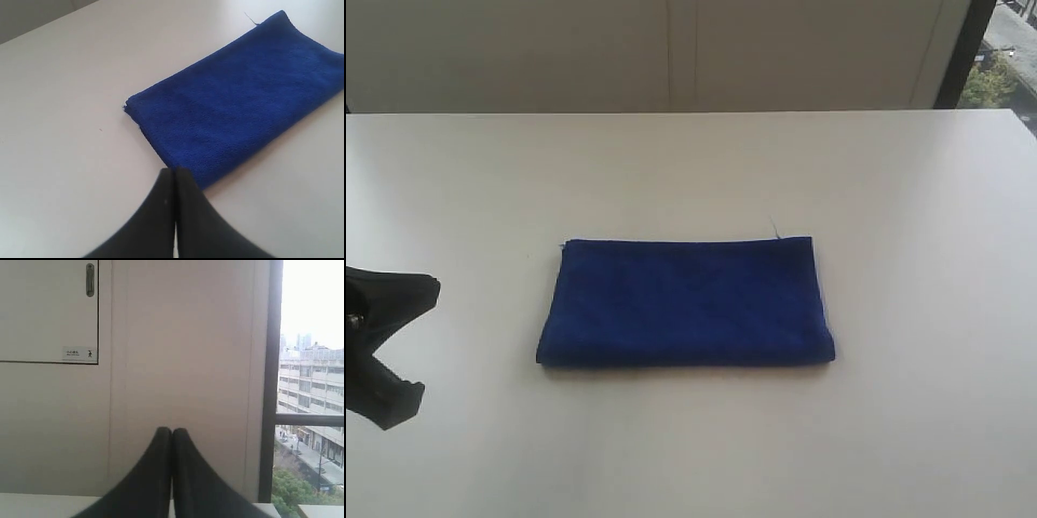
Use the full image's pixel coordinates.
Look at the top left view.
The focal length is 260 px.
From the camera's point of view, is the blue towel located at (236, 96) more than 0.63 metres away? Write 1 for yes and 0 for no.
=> 0
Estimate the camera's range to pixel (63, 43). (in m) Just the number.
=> 0.535
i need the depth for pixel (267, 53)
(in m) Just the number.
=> 0.434
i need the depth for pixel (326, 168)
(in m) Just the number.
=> 0.301
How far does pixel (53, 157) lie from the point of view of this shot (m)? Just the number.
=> 0.362
